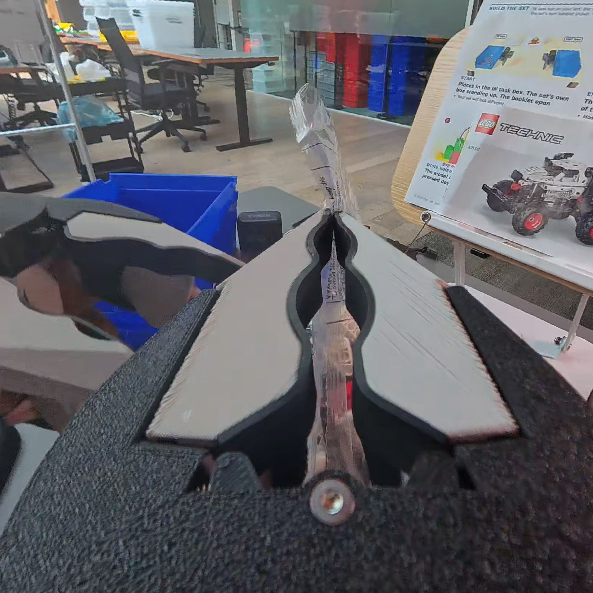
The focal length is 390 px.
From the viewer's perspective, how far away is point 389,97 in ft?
14.47

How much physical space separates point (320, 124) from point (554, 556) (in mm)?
134

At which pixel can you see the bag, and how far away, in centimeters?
[317, 130], 13.6 centimeters

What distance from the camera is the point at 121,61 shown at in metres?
3.12

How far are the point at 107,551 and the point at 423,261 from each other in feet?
2.14

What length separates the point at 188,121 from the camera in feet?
13.39

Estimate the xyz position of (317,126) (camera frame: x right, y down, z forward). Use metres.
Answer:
(0.008, -0.064, 0.136)

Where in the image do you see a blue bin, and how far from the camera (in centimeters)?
(184, 204), 67.6 centimeters

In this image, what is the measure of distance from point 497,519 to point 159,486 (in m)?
0.05

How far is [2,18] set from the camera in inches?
73.32

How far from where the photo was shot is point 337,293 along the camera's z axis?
5.89 inches

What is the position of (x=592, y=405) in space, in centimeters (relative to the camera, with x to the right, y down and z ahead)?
(32.6, 11.6, 40.8)

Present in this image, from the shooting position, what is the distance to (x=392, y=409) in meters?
0.07

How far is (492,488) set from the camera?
0.189 feet

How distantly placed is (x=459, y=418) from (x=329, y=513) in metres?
0.03

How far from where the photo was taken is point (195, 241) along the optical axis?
0.617 ft
